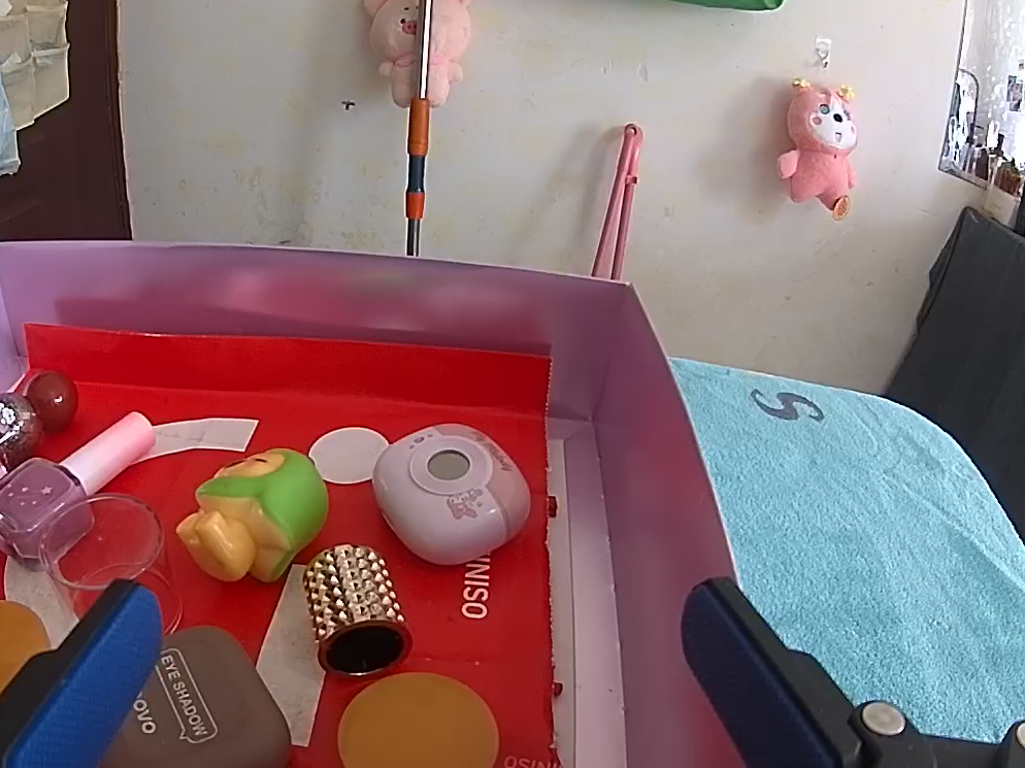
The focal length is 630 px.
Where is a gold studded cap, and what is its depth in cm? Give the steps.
Position in the image: (362, 606)
Endpoints: (312, 619), (398, 601)
Apparent span = sqrt((398 - 312)^2 + (619 - 601)^2) = 88 px
True span: about 2.3 cm
Depth = focal length * true span / apparent span = 630 * 2.3 / 88 = 16.5 cm
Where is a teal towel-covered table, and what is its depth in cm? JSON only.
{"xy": [883, 565], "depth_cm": 19.9}
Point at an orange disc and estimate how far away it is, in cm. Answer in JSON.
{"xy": [419, 740], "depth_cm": 13.1}
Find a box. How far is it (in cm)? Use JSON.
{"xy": [666, 513], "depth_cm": 15.9}
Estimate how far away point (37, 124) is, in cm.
93.0
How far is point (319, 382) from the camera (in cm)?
26.6
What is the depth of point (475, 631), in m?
0.18
